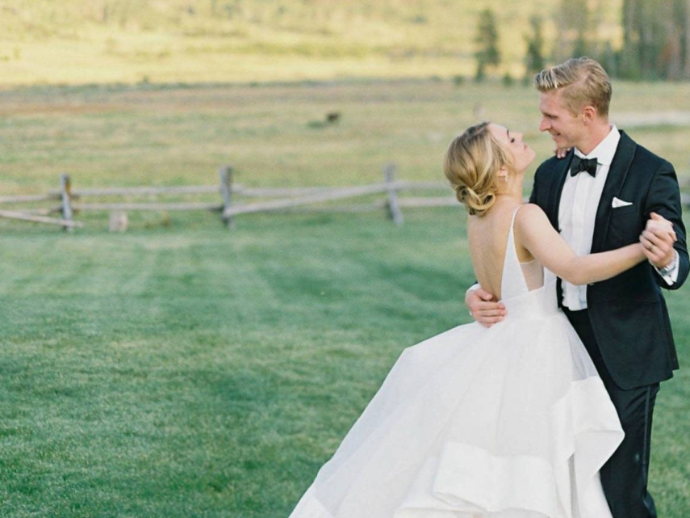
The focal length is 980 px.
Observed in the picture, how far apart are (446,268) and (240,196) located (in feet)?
28.7

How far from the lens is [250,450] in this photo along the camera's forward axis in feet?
20.9

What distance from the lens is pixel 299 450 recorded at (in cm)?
647

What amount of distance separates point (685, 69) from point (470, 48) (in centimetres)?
2806

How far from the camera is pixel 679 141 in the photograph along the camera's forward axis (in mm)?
33249

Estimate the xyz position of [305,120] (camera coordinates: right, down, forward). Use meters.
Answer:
(-0.95, -3.35, 23.85)

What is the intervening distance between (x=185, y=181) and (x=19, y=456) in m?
15.3

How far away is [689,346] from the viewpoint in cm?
934

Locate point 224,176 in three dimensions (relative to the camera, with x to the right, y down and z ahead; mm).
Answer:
(-2446, -1678, 20224)

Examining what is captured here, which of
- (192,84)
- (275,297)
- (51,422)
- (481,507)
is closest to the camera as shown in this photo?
(481,507)

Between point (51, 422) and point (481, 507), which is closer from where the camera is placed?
point (481, 507)

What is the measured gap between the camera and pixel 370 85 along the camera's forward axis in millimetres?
26387

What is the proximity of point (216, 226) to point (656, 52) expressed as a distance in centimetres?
4133

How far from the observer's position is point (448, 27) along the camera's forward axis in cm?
3131

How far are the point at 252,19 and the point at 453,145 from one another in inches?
781

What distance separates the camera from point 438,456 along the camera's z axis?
11.3 feet

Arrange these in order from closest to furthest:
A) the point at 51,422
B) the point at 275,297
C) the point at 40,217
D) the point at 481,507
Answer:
the point at 481,507, the point at 51,422, the point at 275,297, the point at 40,217

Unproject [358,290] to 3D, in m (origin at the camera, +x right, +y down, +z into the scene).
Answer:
(0.17, 0.39, 12.06)

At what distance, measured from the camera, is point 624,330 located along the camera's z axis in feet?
11.4

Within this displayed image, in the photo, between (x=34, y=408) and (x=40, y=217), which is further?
(x=40, y=217)

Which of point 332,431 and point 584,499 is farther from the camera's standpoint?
point 332,431

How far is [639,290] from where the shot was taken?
11.4ft

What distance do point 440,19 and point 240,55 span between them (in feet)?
36.6
